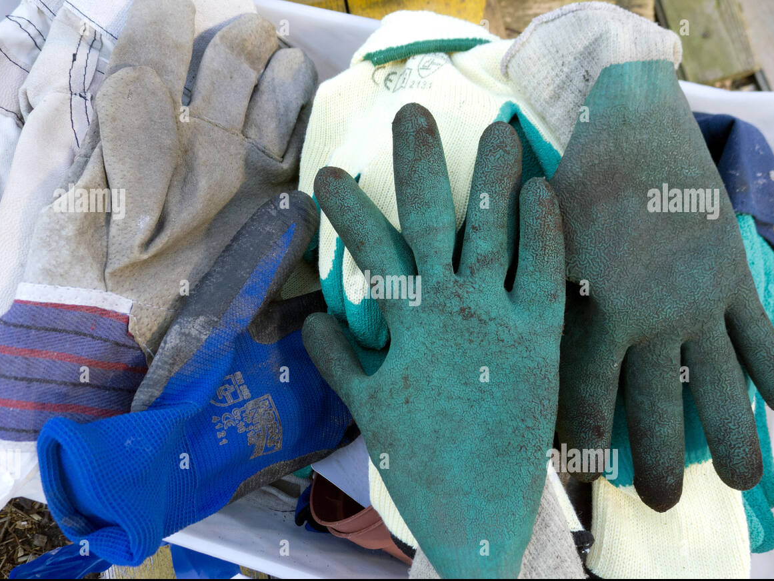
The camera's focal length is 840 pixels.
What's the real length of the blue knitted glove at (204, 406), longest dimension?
About 0.23 meters.
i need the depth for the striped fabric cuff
I'd say 0.46 meters.
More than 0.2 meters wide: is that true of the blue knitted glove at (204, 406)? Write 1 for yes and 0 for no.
0
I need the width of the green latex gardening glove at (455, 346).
I'd put it at 0.13 meters.
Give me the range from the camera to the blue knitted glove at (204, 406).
Estimated at 0.48 meters.
